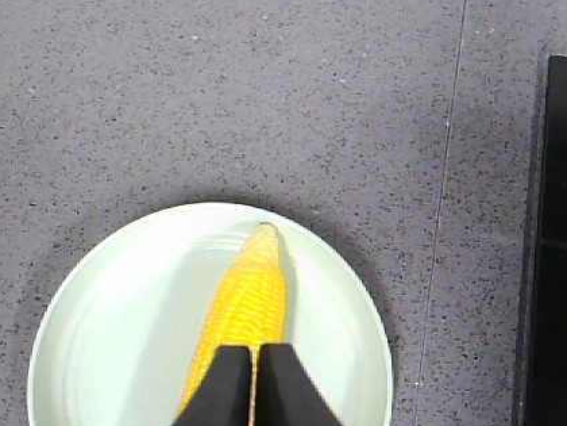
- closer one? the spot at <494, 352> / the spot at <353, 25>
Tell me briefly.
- The spot at <494, 352>.
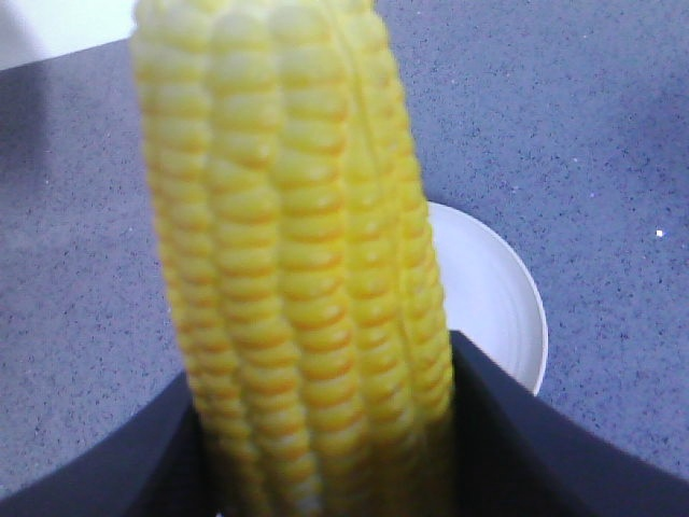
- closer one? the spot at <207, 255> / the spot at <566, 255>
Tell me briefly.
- The spot at <207, 255>.
